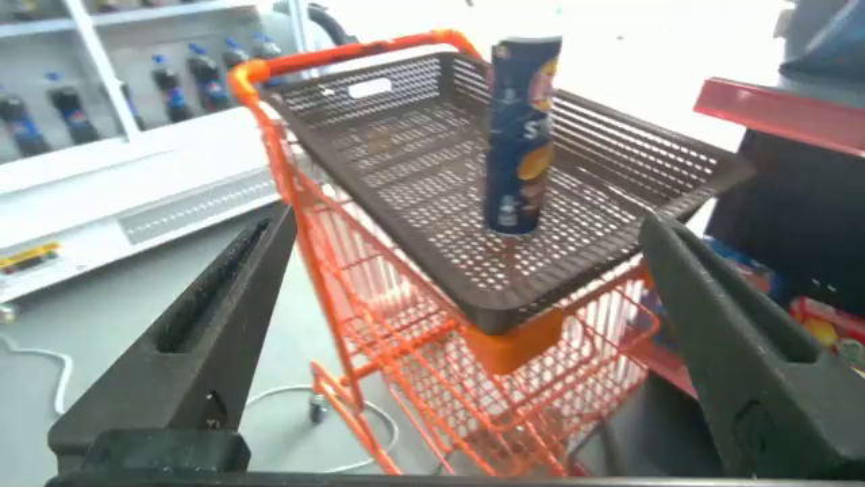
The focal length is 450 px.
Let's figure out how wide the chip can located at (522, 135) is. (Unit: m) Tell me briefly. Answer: Best guess: 0.058 metres.
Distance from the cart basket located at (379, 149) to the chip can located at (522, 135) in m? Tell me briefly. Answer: 0.285 metres or so.
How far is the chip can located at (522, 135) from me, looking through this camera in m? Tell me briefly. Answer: Somewhere near 0.415 metres.
